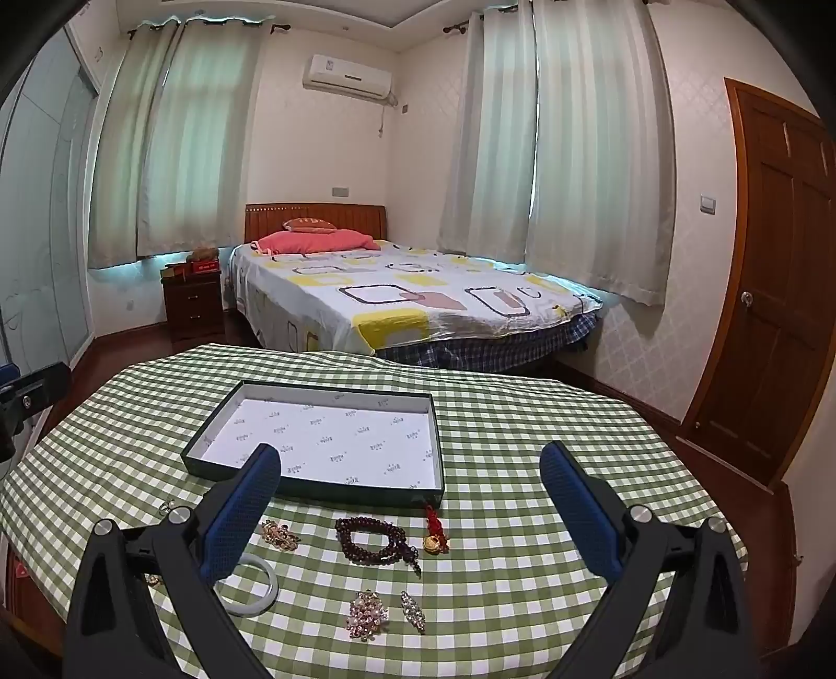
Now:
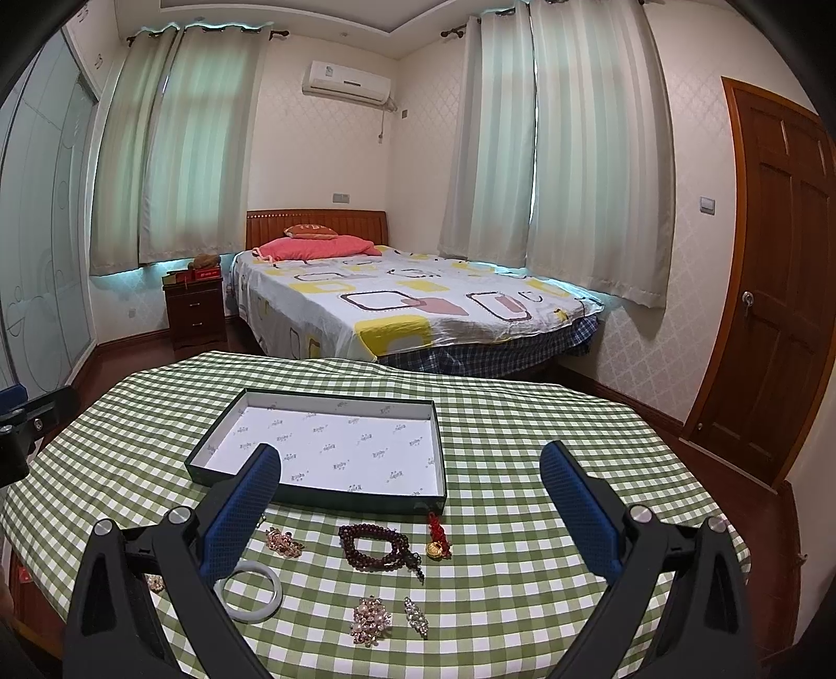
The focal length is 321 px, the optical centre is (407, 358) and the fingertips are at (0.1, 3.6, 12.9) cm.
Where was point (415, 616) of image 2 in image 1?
[412, 611]
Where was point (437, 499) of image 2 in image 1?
[435, 492]
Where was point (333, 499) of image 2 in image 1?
[330, 492]
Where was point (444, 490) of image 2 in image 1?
[442, 484]
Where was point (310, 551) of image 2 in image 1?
[306, 544]
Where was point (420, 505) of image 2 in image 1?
[417, 498]
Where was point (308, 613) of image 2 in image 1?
[304, 607]
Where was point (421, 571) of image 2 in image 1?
[418, 565]
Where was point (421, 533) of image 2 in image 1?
[418, 526]
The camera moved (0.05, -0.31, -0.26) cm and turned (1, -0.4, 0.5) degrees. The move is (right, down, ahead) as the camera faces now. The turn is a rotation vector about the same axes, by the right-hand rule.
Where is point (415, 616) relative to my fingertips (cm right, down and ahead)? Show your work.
Match in image 1: (412, 611)
Lens distortion: too large to triangulate
Depth by eye ~ 21.9 cm
Right of the camera ~ 0.8 cm
Down from the camera ~ 23.3 cm
From the fingertips = (right, down, depth) - fingertips = (0.8, 23.3, 21.9) - (0.1, 3.6, 12.9) = (0.7, 19.7, 9.0) cm
If I closed now, would that point be between the fingertips? no
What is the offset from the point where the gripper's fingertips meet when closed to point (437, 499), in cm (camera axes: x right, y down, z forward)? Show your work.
Match in image 1: (435, 492)
Lens distortion: small
Without the rotation = (435, 492) rotated by (-1, 0.4, -0.5) degrees = (439, 498)
Parallax in x = 439 - 437 = 2 px, too small to triangulate
Depth by eye ~ 32.7 cm
Right of the camera ~ 3.4 cm
Down from the camera ~ 15.5 cm
From the fingertips = (right, down, depth) - fingertips = (3.4, 15.5, 32.7) - (0.1, 3.6, 12.9) = (3.3, 11.9, 19.8) cm
If I closed now, would that point be between the fingertips? no
